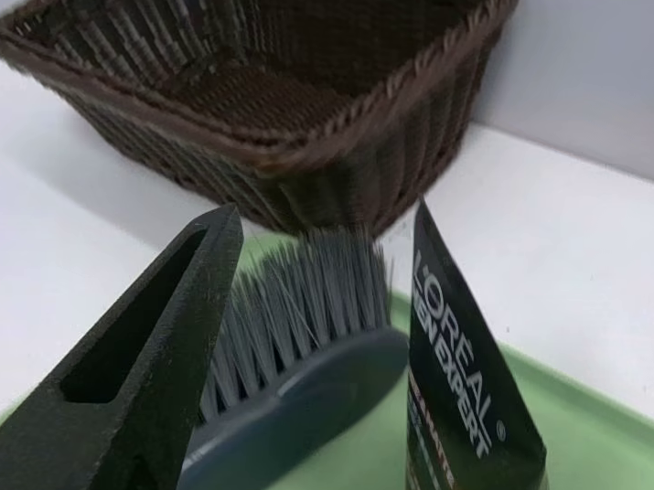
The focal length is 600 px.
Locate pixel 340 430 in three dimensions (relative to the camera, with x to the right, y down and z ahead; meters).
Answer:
(0.006, 0.079, 0.254)

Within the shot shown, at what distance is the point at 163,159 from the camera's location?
0.389m

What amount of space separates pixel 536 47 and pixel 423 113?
12.1 centimetres

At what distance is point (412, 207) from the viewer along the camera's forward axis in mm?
377

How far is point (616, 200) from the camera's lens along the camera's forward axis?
0.361m

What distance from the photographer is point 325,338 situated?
9.06 inches

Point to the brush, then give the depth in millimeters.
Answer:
[289,345], 229 millimeters

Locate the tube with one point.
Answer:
(461,409)

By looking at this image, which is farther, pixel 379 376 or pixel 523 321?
pixel 523 321

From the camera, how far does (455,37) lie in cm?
30.5

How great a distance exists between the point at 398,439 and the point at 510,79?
0.263 meters

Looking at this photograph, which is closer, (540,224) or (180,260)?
(180,260)

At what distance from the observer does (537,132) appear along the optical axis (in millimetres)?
404

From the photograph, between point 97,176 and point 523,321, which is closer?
point 523,321

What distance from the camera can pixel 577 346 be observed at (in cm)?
28.1

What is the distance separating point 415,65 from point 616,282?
0.161m

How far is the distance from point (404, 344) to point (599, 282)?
13.7 centimetres

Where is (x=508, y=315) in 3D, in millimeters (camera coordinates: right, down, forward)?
(95, 37, 302)

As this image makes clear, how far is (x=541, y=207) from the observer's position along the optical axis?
1.208 ft
